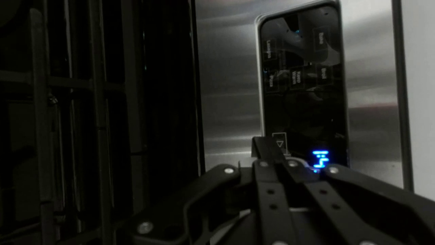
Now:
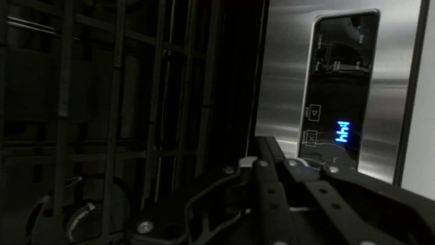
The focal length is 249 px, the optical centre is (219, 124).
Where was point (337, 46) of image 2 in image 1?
[292, 51]
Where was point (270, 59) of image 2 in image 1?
[209, 80]
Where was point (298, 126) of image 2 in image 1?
hidden
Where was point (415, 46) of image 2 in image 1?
[393, 38]
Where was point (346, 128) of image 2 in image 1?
[325, 158]
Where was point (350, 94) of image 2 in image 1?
[322, 112]
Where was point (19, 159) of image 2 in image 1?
out of view
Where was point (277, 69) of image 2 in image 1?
[221, 91]
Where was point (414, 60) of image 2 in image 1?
[395, 56]
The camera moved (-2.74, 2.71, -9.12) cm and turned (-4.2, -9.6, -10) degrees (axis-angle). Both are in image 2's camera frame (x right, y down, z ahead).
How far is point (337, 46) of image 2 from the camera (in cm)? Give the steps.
Same point in image 1: (292, 51)
Lens distortion: small
Without the rotation = (292, 51) rotated by (4.2, 9.6, 10) degrees = (357, 44)
Disparity in x = 357 - 337 = 20 px
Pixels from centre = 357 - 219 = 138 px
Depth = (focal length * move right - pixels from centre * move ahead) / disparity = (249 * (-2.74) - 138 * (-9.12)) / 20 = (-682.26 - (-1258.56)) / 20 = 576.3 / 20 = 28.8 cm
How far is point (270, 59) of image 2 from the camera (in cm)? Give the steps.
Same point in image 1: (209, 80)
Lens distortion: small
Without the rotation = (209, 80) rotated by (4.2, 9.6, 10) degrees = (261, 63)
Disparity in x = 261 - 270 = -9 px, too small to triangulate
Depth ~ 32.9 cm
